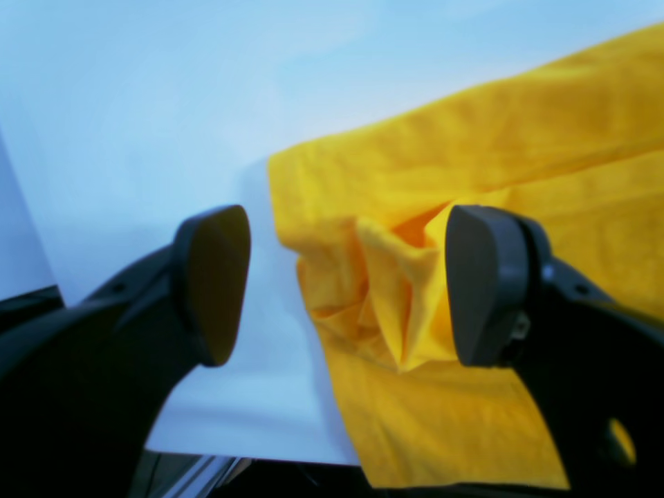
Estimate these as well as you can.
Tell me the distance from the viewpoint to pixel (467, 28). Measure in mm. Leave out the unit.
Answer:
152
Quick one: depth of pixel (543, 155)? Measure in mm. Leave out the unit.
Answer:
147
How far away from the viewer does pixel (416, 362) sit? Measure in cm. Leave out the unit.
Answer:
18.0
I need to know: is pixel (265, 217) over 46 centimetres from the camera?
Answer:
No
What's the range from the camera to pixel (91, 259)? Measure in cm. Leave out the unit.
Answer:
31.0
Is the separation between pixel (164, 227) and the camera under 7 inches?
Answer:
No
